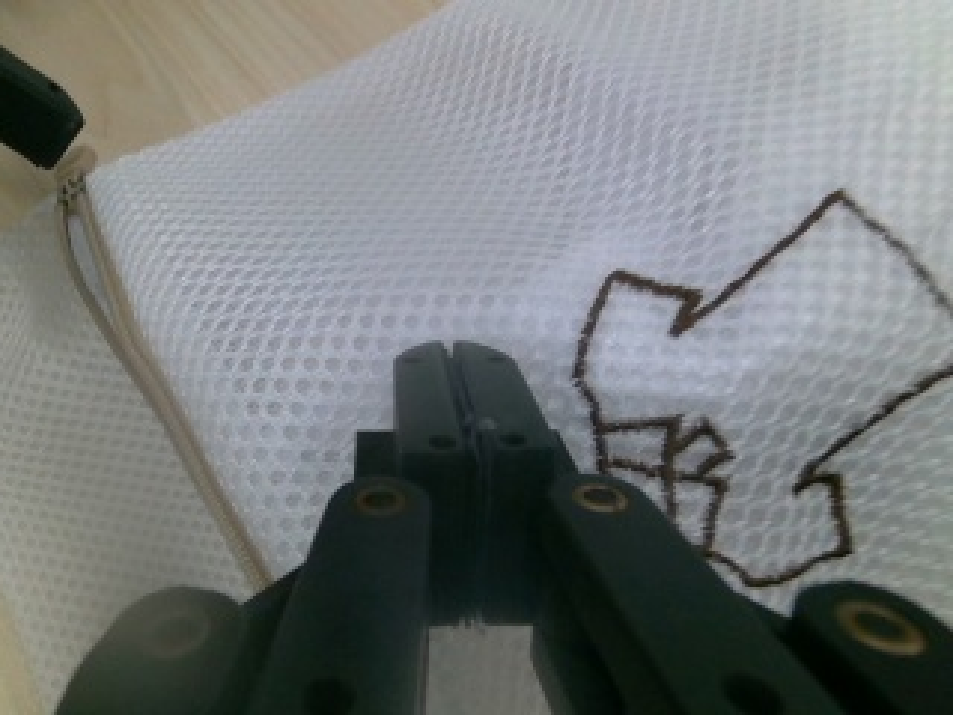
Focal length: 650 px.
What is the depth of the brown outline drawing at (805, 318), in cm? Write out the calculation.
Actual size ≈ 7.0 cm
Endpoints: (664, 494), (883, 223)
Size in the image = √((883 − 664)² + (494 − 223)²) = 348 px
Depth = focal length × actual size ÷ size in the image = 650 × 7.0 ÷ 348 = 13.1 cm
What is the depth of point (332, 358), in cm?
13.0
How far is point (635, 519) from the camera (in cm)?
6.8
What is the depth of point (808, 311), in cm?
13.7
